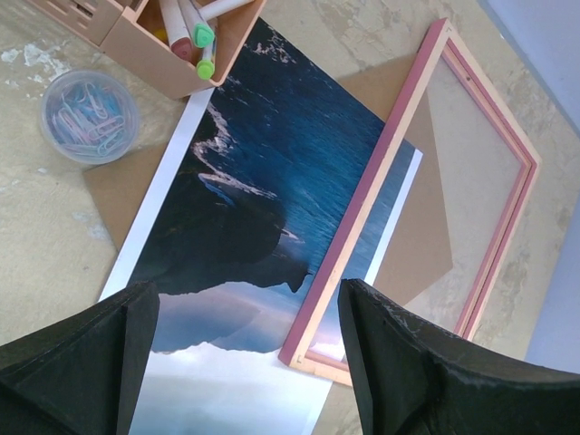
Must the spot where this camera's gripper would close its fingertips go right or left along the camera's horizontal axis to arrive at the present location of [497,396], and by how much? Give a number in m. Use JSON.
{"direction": "right", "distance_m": 0.043}

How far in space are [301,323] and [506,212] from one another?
0.430m

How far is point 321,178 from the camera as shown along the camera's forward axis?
1.366 feet

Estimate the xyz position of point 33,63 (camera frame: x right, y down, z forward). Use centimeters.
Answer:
(-18.0, -10.7, 26.1)

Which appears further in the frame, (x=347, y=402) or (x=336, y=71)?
(x=347, y=402)

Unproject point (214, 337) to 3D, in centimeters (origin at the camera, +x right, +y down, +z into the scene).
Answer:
(-7.3, 11.6, 37.1)

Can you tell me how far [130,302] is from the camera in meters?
0.118

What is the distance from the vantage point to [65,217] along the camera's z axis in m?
0.287

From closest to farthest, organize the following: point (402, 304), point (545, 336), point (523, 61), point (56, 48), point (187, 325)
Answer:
point (56, 48)
point (187, 325)
point (402, 304)
point (523, 61)
point (545, 336)

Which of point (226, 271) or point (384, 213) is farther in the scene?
point (384, 213)

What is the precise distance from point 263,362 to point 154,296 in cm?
29.6

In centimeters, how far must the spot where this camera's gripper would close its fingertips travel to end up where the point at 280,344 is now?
29.2

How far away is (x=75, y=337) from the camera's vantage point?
0.086 m

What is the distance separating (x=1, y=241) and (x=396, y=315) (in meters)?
0.285

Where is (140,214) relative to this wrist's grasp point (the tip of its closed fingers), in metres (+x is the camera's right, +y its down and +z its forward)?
(-0.108, -0.029, 0.167)

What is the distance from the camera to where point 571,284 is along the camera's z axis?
2.586 ft

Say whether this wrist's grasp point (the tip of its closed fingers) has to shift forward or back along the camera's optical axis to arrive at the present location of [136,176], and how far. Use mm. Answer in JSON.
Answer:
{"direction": "forward", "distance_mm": 163}

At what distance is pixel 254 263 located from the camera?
1.261ft

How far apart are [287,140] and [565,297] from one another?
2.348 feet

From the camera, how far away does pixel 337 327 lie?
18.21 inches

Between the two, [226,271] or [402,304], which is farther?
[402,304]

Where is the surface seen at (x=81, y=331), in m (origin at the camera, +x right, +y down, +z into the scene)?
(-0.050, 0.027, 0.090)

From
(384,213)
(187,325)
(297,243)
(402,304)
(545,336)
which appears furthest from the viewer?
(545,336)

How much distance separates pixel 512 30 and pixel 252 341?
0.579 metres

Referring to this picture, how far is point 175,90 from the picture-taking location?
294 millimetres

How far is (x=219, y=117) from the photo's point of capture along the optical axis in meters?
0.342

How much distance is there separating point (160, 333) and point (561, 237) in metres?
0.788
